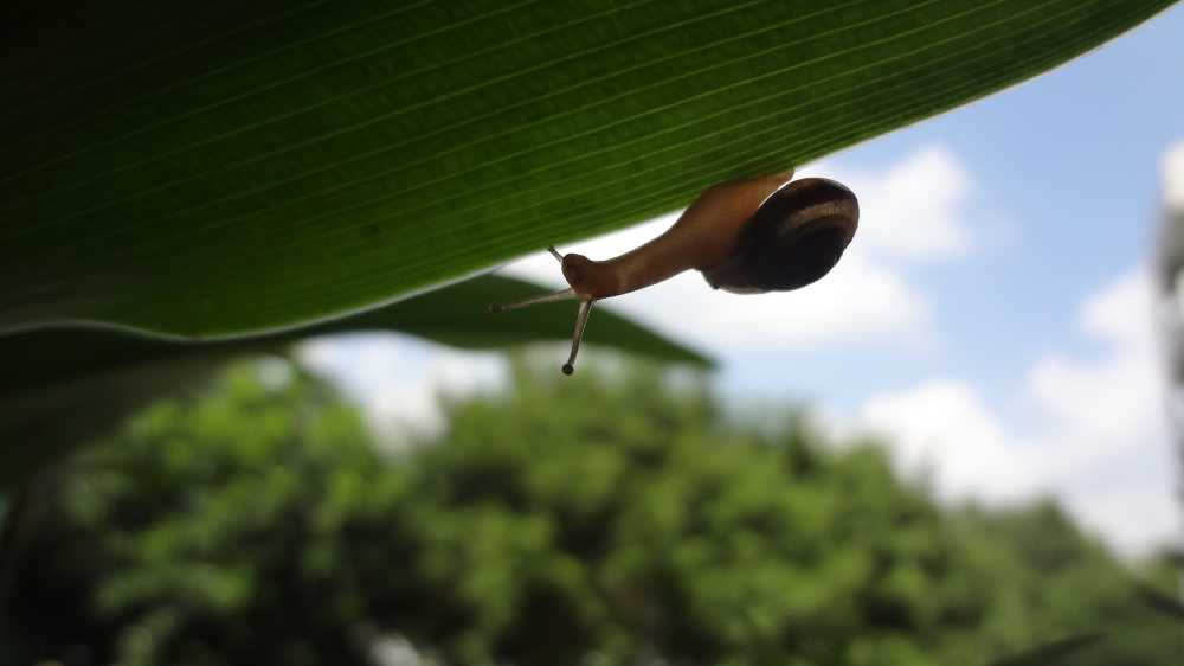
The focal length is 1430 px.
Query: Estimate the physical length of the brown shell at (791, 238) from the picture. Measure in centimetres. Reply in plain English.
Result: Maybe 1.1 cm.
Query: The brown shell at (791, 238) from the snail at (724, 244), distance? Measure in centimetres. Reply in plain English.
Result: About 0.8 cm apart.
